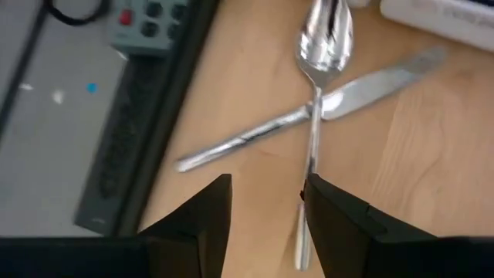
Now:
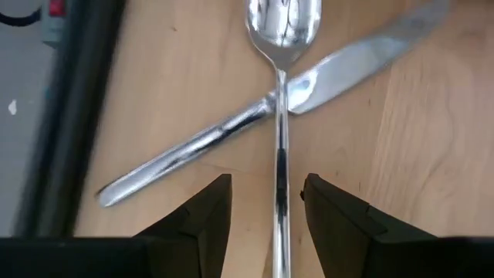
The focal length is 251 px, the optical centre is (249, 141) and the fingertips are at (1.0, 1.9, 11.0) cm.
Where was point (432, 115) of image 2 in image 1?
[428, 131]
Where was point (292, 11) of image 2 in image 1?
[330, 48]
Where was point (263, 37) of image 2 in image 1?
[308, 63]
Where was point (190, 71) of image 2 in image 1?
[250, 82]
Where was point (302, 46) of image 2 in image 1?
[335, 72]
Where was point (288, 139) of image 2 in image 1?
[319, 138]
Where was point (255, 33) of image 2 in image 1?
[302, 60]
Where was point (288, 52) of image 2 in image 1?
[324, 74]
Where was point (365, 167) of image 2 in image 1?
[374, 165]
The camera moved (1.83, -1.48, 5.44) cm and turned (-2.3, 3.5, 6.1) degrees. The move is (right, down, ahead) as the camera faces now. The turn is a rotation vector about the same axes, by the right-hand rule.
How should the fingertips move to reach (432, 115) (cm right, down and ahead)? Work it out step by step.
Match in image 1: (428, 131)
Lens distortion: small
Corrected for the turn = (428, 131) rotated by (2.3, -3.5, -6.1) degrees = (404, 104)
Disparity in x = 404 - 432 = -28 px
Pixels from centre = 404 - 249 = 155 px
Depth = (focal length · move right - pixels from centre · move ahead) / disparity = (251 · 1.83 - 155 · 5.44) / (-28) = (459.33 - 843.2) / (-28) = -383.87 / (-28) = 13.7 cm
Right of the camera ≈ 10.2 cm
Down from the camera ≈ -1.5 cm
From the fingertips = (right, down, depth) - fingertips = (10.2, -1.5, 13.7) - (1.0, 1.9, 11.0) = (9.2, -3.4, 2.7) cm
Between the fingers? no
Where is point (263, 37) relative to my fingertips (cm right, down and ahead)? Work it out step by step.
Match in image 1: (308, 63)
Lens distortion: small
Corrected for the turn = (308, 63) rotated by (2.3, -3.5, -6.1) degrees = (284, 48)
Disparity in x = 284 - 263 = 21 px
Pixels from centre = 284 - 249 = 35 px
Depth = (focal length · move right - pixels from centre · move ahead) / disparity = (251 · 1.83 - 35 · 5.44) / 21 = (459.33 - 190.4) / 21 = 268.93 / 21 = 12.8 cm
Right of the camera = (x - centre x) · depth / focal length = (263 - 249) · 12.8 / 251 = 0.7 cm
Down from the camera = (y - centre y) · depth / focal length = (37 - 141) · 12.8 / 251 = -5.3 cm
From the fingertips = (right, down, depth) - fingertips = (0.7, -5.3, 12.8) - (1.0, 1.9, 11.0) = (-0.3, -7.2, 1.8) cm
Between the fingers? no
